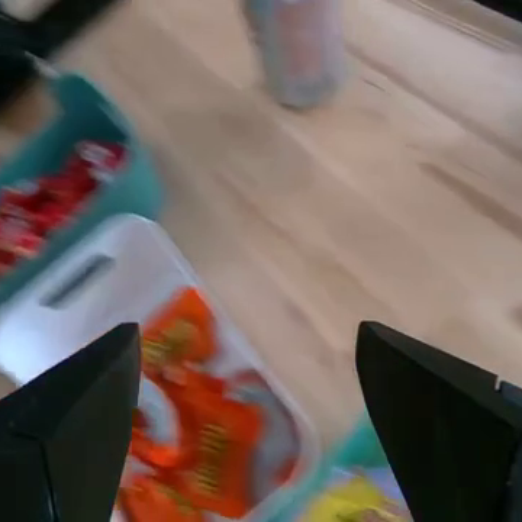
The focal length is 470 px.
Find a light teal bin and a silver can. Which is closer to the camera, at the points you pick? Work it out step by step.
Light teal bin: pixel (90, 121), depth ≈ 42.5 cm
Silver can: pixel (296, 35), depth ≈ 32.9 cm
Depths: 32.9 < 42.5
Closer to the camera: silver can
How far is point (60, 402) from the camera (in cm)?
6.8
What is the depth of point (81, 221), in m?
0.33
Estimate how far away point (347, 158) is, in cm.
36.6
